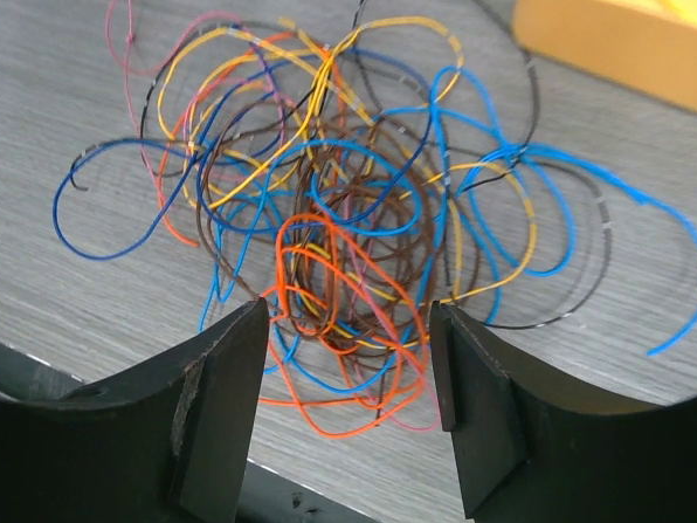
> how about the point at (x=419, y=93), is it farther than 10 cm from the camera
yep
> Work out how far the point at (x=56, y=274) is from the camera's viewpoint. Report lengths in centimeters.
28
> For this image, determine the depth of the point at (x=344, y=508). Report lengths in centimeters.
26
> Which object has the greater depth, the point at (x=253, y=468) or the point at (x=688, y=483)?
point at (x=253, y=468)
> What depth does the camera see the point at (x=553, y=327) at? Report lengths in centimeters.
23
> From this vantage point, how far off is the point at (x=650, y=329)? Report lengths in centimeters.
22
